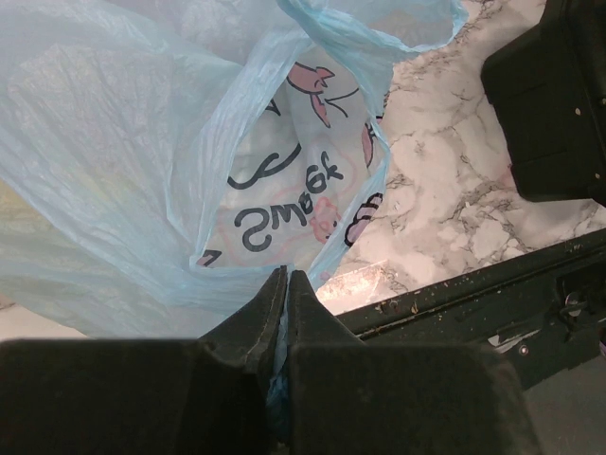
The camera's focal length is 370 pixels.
<question>Between the spot at pixel (x=74, y=43) and the spot at pixel (x=289, y=105), which is further from where the shot was taken? Return JSON.</question>
<answer>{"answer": "spot at pixel (x=289, y=105)"}</answer>
<question>Need depth of the spot at pixel (x=54, y=321) from the camera. Measure in centimeters. Return JSON.</question>
<answer>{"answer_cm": 26.1}</answer>
<question>What's the depth of the spot at pixel (x=97, y=30) in this frame? Measure in centimeters. Return JSON.</question>
<answer>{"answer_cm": 19.2}</answer>
<question>Report the depth difference of the spot at pixel (x=490, y=57) with respect to the spot at pixel (x=61, y=70). Measure in centimeters. Return JSON.</question>
<answer>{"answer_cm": 22.9}</answer>
<question>Say the depth of the spot at pixel (x=355, y=293). Measure in centimeters. Return JSON.</question>
<answer>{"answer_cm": 35.1}</answer>
